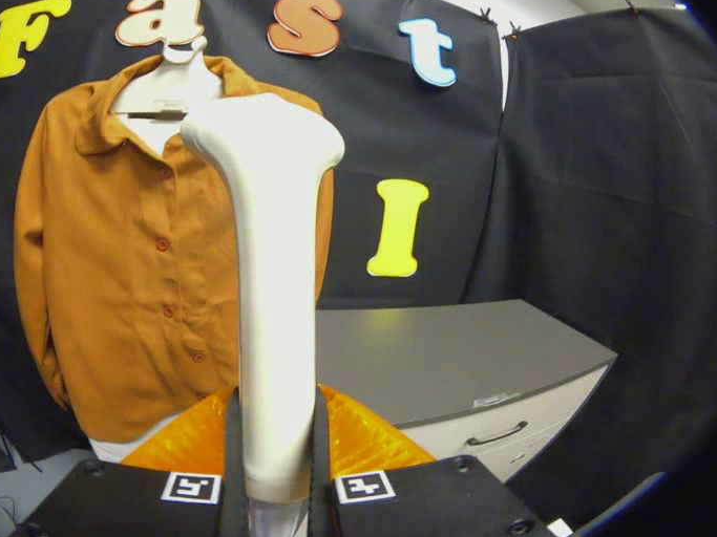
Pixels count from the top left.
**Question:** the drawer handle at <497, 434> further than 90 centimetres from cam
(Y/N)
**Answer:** N

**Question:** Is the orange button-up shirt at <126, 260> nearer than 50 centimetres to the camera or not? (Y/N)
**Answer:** Y

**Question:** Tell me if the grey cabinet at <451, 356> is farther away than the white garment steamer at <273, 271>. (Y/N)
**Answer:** Y

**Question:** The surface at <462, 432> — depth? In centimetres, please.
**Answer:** 37.2 centimetres

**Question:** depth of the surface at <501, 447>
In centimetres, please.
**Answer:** 42.8 centimetres

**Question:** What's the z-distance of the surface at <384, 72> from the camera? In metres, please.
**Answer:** 0.812 metres

